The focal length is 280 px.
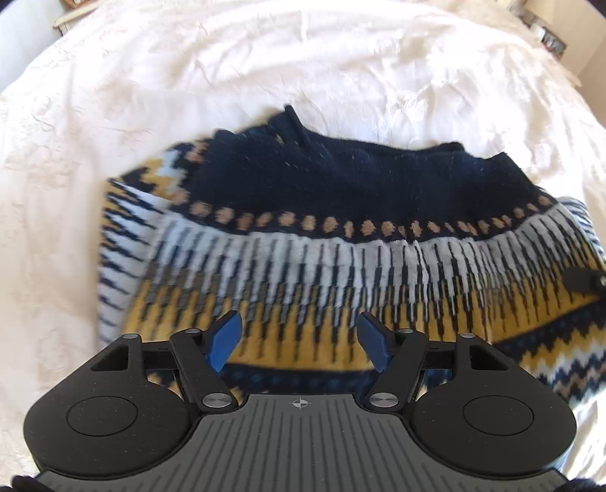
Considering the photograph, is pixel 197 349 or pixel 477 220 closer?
pixel 197 349

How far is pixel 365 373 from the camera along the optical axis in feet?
0.48

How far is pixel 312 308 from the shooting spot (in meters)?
0.16

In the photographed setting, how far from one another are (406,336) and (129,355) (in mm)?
94

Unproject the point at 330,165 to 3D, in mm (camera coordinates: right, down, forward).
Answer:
(21, -64, 199)

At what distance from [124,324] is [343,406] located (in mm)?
144

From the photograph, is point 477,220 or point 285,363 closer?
point 285,363

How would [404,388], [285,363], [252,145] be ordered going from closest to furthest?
[404,388] → [285,363] → [252,145]

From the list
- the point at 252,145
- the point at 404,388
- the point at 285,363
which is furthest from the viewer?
the point at 252,145

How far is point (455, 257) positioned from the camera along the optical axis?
18.3cm

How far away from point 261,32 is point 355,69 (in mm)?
131

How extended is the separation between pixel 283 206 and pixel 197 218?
0.06 metres

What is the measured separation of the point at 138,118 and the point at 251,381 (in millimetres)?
233

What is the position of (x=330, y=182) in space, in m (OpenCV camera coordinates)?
(0.020, -0.049, 0.193)

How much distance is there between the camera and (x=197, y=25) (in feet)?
0.89

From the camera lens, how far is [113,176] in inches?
7.03

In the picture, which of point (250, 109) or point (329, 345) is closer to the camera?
point (329, 345)

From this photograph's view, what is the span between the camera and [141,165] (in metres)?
0.18

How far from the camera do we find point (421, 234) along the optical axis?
188 millimetres

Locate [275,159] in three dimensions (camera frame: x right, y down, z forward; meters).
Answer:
(-0.018, -0.066, 0.193)

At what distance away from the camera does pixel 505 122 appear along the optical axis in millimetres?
253

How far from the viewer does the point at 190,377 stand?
0.07 meters

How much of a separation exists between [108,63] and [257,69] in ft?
0.72
